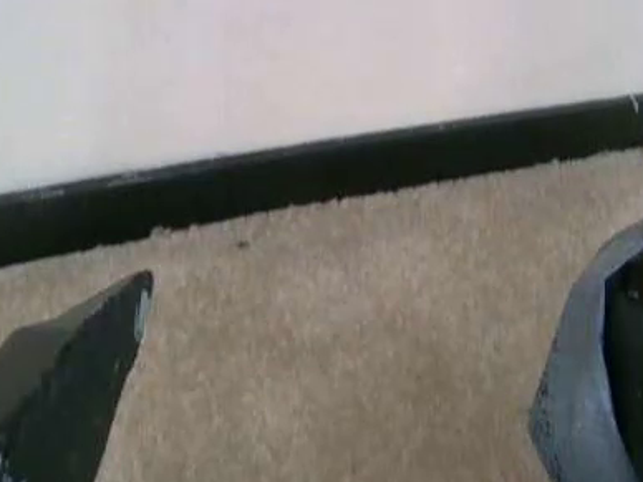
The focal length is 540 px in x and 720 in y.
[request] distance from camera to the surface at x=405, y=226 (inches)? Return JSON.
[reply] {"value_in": 20.5}
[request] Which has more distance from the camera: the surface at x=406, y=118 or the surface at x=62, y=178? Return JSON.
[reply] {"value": "surface at x=406, y=118"}
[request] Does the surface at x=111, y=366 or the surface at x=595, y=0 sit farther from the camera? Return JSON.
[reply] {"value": "surface at x=595, y=0"}
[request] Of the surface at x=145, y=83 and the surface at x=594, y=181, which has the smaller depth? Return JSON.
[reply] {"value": "surface at x=145, y=83"}
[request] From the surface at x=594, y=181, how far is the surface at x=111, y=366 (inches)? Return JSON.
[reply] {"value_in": 23.3}
